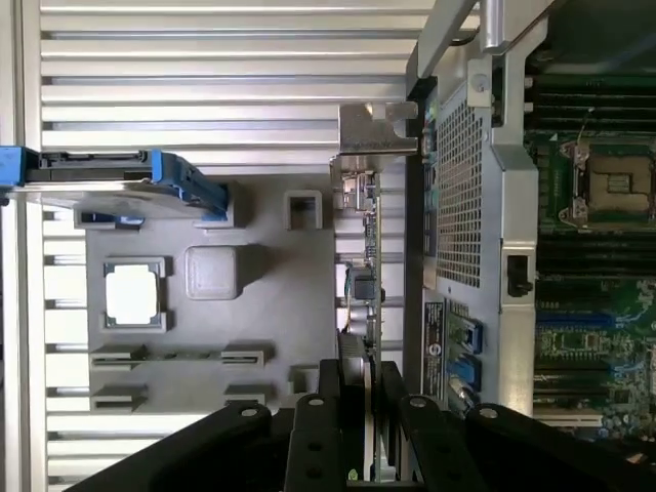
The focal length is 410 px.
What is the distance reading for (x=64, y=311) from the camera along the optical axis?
1.176 feet

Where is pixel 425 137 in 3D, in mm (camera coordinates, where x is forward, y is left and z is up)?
(328, -80, 92)

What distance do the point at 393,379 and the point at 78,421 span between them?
0.357 m

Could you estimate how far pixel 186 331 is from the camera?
35.4 cm

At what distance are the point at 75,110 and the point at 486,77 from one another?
0.346 m

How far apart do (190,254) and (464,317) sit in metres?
0.161

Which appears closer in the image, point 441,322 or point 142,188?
point 142,188

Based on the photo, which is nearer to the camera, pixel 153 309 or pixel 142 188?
pixel 142 188

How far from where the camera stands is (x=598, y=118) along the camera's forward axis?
33.6 cm

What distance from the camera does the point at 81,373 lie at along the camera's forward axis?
360 millimetres

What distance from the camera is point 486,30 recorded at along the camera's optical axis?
19.7 cm

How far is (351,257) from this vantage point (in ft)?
1.183

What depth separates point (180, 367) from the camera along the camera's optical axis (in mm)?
353

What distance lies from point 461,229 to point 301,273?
0.153m

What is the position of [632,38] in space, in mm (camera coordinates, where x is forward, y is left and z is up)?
(283, -216, 150)

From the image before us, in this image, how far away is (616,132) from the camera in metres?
0.336

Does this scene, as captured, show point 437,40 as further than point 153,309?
No
